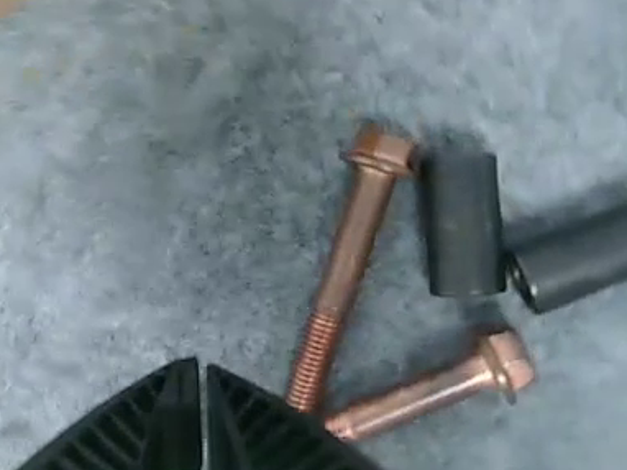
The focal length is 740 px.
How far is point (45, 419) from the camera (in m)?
0.208
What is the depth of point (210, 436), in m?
0.117
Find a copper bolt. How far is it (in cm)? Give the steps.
Pixel: (499, 365)
Opposite edges: (349, 406), (530, 361)
Size in pixels = √((530 - 349)² + (406 - 361)²) = 187 px
Actual size ≈ 4.5 cm
Distance from the camera = focal length × actual size / size in pixels = 740 × 4.5 / 187 = 17.8 cm
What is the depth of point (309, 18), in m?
0.197
